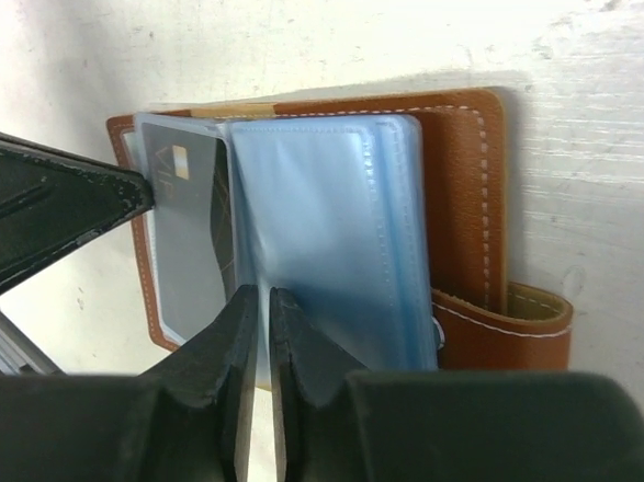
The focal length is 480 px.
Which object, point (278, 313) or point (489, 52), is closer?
point (489, 52)

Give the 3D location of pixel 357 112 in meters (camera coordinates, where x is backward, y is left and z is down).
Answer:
(-0.114, -0.008, -0.031)

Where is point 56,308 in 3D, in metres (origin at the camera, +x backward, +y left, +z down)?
(-0.348, 0.205, 0.052)

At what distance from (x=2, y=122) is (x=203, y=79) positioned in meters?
0.214

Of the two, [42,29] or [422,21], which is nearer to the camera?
[422,21]

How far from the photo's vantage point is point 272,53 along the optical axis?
12.7 centimetres

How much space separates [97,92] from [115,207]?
0.058m

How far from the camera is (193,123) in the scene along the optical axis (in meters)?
0.146

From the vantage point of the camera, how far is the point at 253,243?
0.143 metres

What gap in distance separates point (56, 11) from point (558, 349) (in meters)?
0.220

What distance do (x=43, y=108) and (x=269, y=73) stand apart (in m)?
0.170

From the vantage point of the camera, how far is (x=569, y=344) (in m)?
0.102

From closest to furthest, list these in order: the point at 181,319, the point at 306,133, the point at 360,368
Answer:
the point at 360,368 → the point at 306,133 → the point at 181,319

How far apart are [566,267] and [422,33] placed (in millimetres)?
56

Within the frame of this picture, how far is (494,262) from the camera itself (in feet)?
0.338

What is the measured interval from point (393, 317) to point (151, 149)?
0.110 m

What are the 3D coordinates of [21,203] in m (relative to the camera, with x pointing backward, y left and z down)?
(-0.155, 0.104, -0.013)

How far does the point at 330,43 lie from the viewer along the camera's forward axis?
11.5 centimetres

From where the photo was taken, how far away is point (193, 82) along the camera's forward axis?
15.2 cm

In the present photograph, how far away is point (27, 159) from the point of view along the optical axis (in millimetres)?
152

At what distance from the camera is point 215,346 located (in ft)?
0.301

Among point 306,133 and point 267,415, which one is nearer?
point 306,133

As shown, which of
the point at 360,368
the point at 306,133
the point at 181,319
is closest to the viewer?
the point at 360,368
